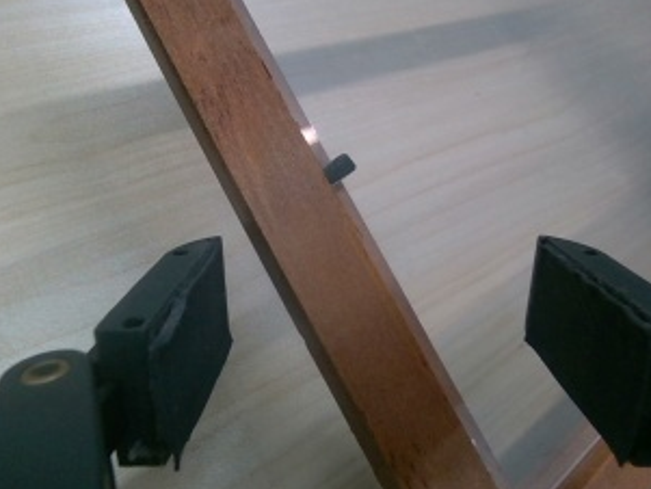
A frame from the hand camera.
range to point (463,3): 0.260 m.
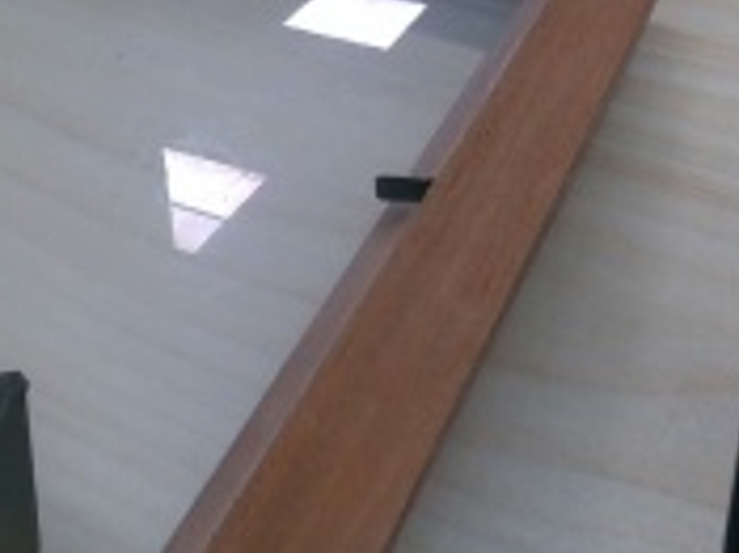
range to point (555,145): 0.143 m.
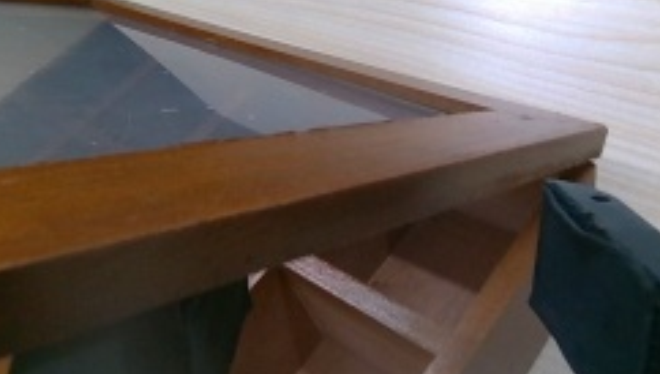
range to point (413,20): 0.323 m.
